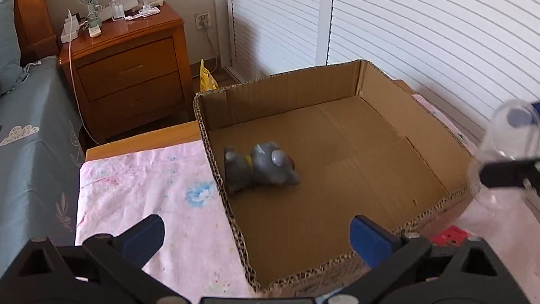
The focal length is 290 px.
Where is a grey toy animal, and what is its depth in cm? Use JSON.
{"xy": [268, 165], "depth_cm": 28.2}
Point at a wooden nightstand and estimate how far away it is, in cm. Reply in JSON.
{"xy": [133, 72], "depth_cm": 98.9}
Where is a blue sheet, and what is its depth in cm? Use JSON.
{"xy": [24, 196], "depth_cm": 43.1}
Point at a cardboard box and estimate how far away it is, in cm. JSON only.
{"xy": [368, 151], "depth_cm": 33.8}
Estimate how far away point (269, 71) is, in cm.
125.5
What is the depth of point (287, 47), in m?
1.04
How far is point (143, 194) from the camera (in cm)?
32.6
